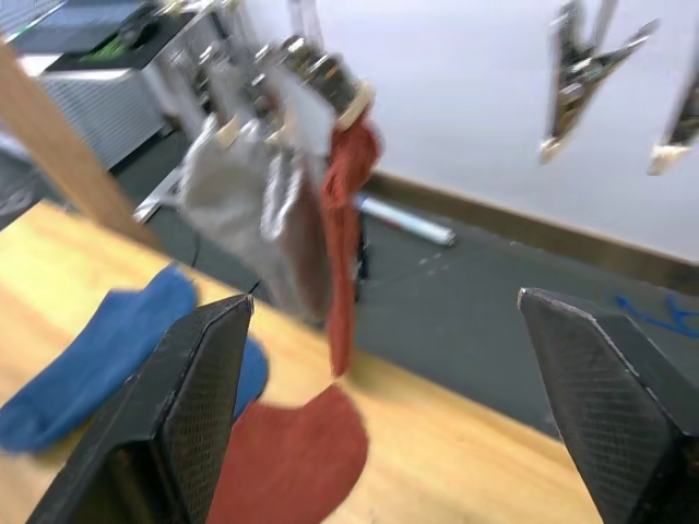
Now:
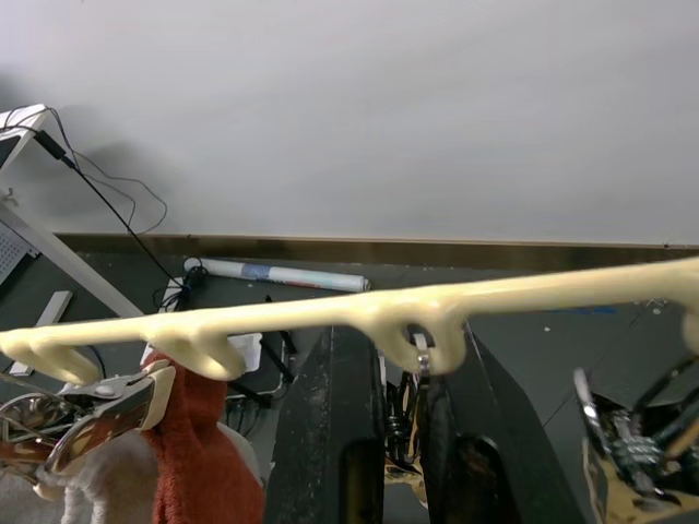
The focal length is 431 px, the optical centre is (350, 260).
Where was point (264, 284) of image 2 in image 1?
[355, 212]
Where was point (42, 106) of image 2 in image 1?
out of view
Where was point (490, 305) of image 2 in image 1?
moved
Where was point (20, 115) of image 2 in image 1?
out of view
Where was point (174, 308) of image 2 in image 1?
hidden
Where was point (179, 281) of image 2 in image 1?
hidden
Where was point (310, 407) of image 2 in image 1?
on the gripper
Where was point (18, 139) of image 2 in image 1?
[191, 15]
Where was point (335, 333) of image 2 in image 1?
on the gripper
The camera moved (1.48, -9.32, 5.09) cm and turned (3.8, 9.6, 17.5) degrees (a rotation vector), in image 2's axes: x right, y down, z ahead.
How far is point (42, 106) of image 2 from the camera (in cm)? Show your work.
Match in image 1: out of view, so can't triangulate
Depth: about 90.2 cm
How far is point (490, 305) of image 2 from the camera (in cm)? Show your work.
Match in image 1: it moved, so can't triangulate
Depth: about 6.3 cm
